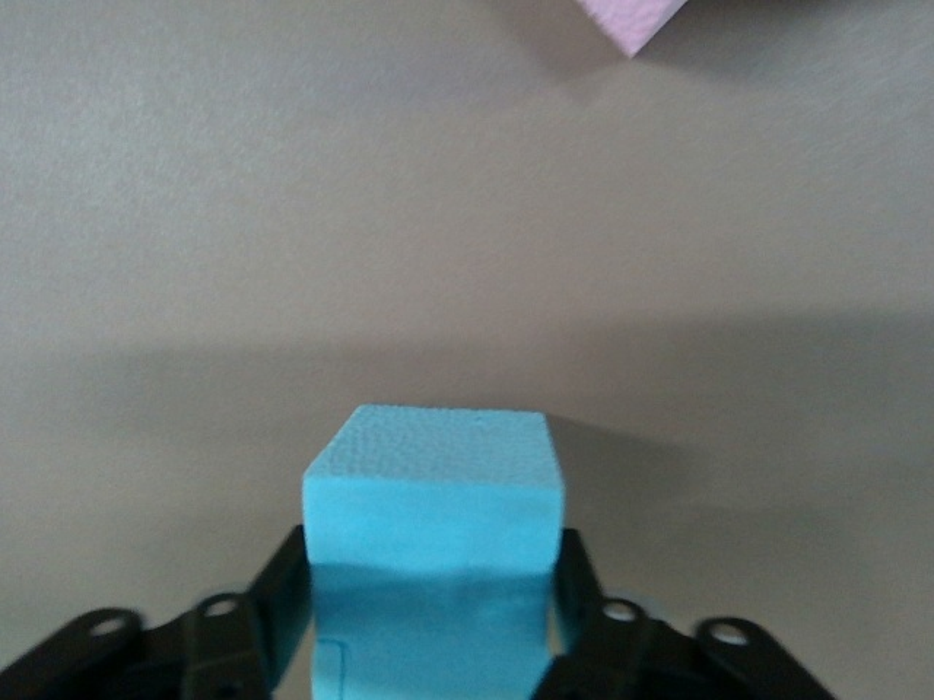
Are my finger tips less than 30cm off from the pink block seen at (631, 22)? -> Yes.
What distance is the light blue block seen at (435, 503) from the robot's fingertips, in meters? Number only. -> 0.051
